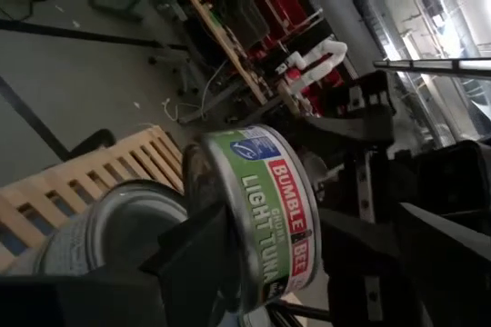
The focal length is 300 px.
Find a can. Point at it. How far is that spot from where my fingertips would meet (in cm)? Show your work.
Where the fingertips would meet: at (317, 217), depth ≈ 11.0 cm
Can: at (253, 158), depth ≈ 11.2 cm
Forward = object depth - fingertip depth = 11.2 - 11.0 = 0.2 cm
Right of the fingertips ≈ -2.4 cm
Down from the fingertips ≈ -2.2 cm
Straight-line distance = √(forward² + right² + down²) = √(0.2² + (-2.4)² + (-2.2)²) = 3.3 cm
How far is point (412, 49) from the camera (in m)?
4.257
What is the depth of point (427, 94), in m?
4.757
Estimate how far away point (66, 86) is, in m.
1.801
